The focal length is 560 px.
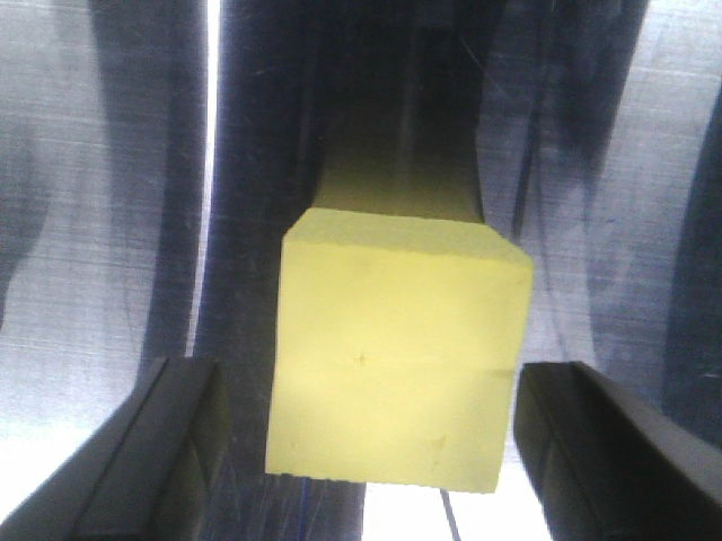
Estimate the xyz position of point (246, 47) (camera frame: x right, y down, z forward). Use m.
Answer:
(-0.036, -0.065, 0.180)

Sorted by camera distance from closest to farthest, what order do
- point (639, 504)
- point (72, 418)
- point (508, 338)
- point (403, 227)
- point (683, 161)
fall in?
point (639, 504) → point (508, 338) → point (403, 227) → point (683, 161) → point (72, 418)

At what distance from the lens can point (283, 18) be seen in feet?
0.583

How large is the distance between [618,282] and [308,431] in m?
0.119

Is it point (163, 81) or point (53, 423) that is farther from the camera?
point (53, 423)

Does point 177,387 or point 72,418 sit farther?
point 72,418

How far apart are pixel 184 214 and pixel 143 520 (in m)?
0.134

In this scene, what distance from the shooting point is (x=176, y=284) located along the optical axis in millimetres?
196

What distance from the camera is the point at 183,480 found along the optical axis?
8.4 centimetres

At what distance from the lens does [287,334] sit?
12.9 cm

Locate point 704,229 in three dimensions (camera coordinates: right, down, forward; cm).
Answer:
(11.3, -0.7, 18.5)

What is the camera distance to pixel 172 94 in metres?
0.183

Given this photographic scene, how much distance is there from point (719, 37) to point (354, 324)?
146 millimetres

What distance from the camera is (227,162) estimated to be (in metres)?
0.187

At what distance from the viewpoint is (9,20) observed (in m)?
0.179

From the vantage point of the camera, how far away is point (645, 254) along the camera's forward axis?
0.188m

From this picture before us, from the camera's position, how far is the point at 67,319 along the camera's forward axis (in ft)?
0.657

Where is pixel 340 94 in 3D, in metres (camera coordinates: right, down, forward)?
(-0.007, -0.051, 0.181)

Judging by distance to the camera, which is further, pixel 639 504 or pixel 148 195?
pixel 148 195

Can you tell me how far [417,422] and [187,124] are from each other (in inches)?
4.74

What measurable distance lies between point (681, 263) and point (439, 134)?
0.092 meters

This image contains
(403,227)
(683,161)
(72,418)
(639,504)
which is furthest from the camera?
(72,418)

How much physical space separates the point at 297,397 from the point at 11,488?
15.0cm
